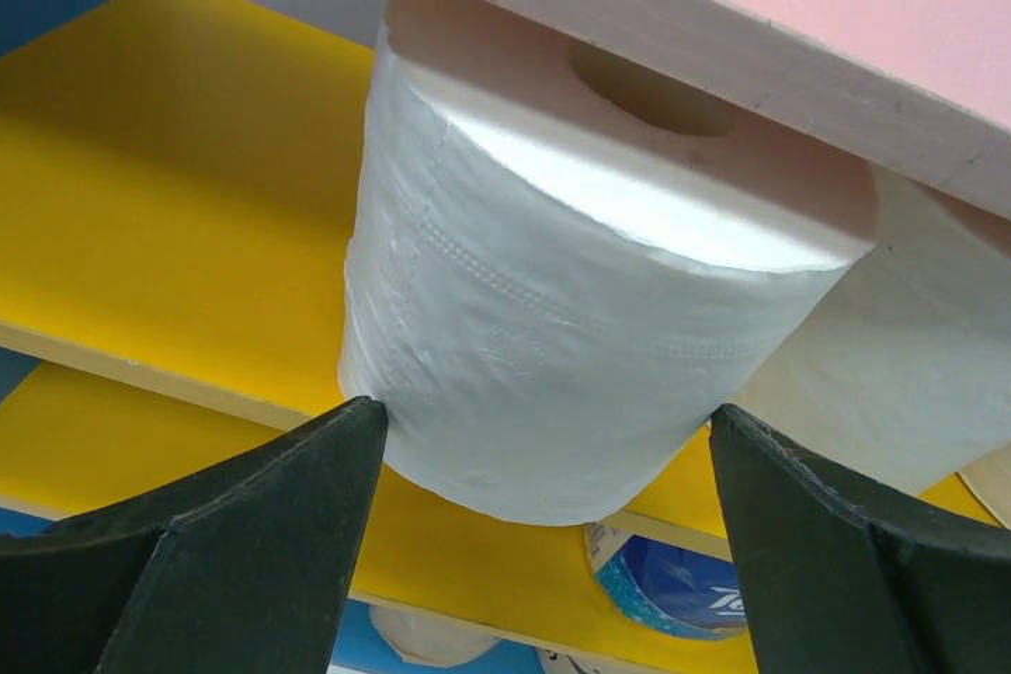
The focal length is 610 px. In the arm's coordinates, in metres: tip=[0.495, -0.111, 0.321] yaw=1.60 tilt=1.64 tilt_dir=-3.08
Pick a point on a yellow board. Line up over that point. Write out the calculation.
Yellow board: at (83, 441)
Going straight down, the gripper lands at: (544, 413)
Error right in the picture ≈ -0.162 m
Error up in the picture ≈ 0.058 m (measured parallel to the ground, though from here the point appears below the landing spot)
Picture right, in the arm's axes = (cos(yaw), sin(yaw)) = (cos(1.60), sin(1.60)) = (-0.029, 1.000)
Picture up, in the arm's axes = (-sin(yaw), cos(yaw)) = (-1.000, -0.029)
Move = error right × picture right + error up × picture up = -0.162 × (-0.029, 1.000) + 0.058 × (-1.000, -0.029) = (-0.053, -0.164) m
Target = tip + move = (0.495, -0.111) + (-0.053, -0.164) = (0.442, -0.275) m
Length of the move = √((-0.053)² + (-0.164)²) = 0.172 m
Lined up to begin with (within 0.02 m)? 0.172 ≥ 0.02, so no
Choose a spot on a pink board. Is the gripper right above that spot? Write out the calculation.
Pink board: at (987, 94)
Going straight down, the gripper lands at: (544, 413)
Error right in the picture ≈ 0.041 m
Error up in the picture ≈ 0.004 m
Picture right, in the arm's axes = (cos(yaw), sin(yaw)) = (cos(1.60), sin(1.60)) = (-0.029, 1.000)
Picture up, in the arm's axes = (-sin(yaw), cos(yaw)) = (-1.000, -0.029)
Move = error right × picture right + error up × picture up = 0.041 × (-0.029, 1.000) + 0.004 × (-1.000, -0.029) = (-0.005, 0.041) m
Target = tip + move = (0.495, -0.111) + (-0.005, 0.041) = (0.490, -0.070) m
Length of the move = √((-0.005)² + 0.041²) = 0.041 m
Lined up (within 0.02 m)? 0.041 ≥ 0.02, so no
